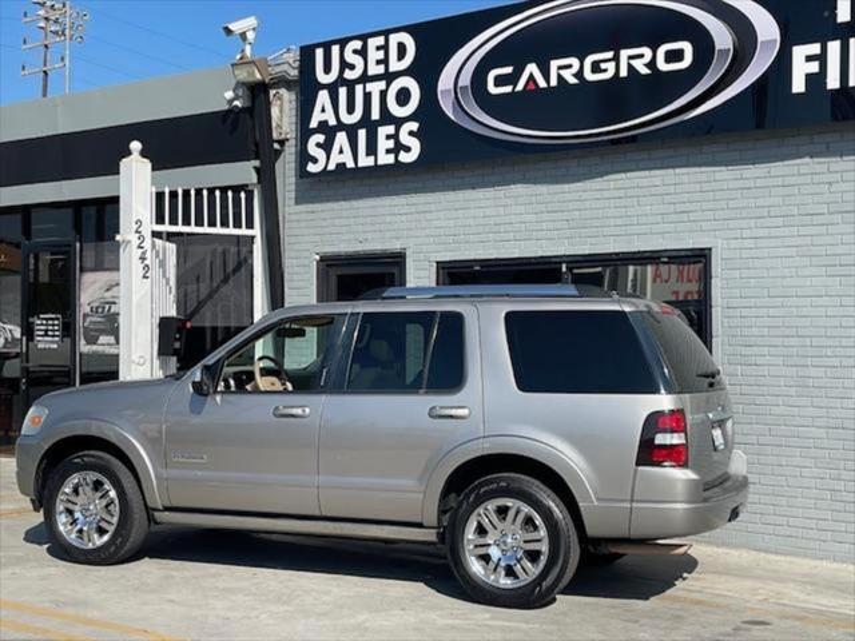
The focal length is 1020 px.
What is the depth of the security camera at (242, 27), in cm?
1149.2
